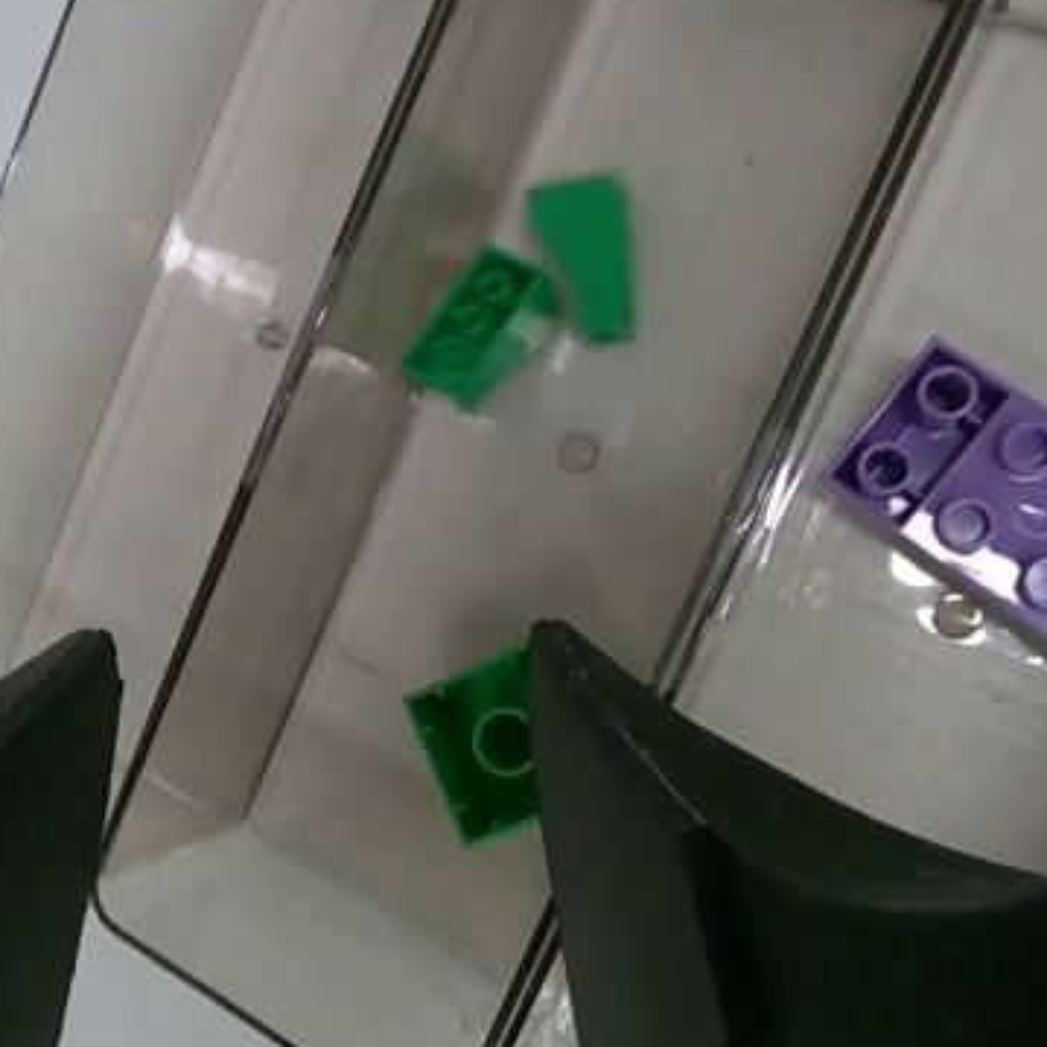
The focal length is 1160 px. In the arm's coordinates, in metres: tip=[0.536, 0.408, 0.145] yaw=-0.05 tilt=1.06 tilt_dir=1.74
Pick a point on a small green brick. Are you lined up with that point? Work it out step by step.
Small green brick: at (476, 713)
Spot straight below the gripper: (487, 656)
Error right in the image: about -0.003 m
Error up in the image: about -0.011 m
Image right, in the arm's axes = (cos(yaw), sin(yaw)) = (cos(-0.05), sin(-0.05)) = (0.999, -0.050)
Image up, in the arm's axes = (-sin(yaw), cos(yaw)) = (0.050, 0.999)
Move = error right * image right + error up * image up = -0.003 * (0.999, -0.050) + (-0.011) * (0.050, 0.999) = (-0.004, -0.011) m
New position = tip + move = (0.536, 0.408) + (-0.004, -0.011) = (0.532, 0.397) m
Length of the move = sqrt((-0.004)^2 + (-0.011)^2) = 0.012 m
Lined up (within 0.02 m)? 0.012 < 0.02, so yes
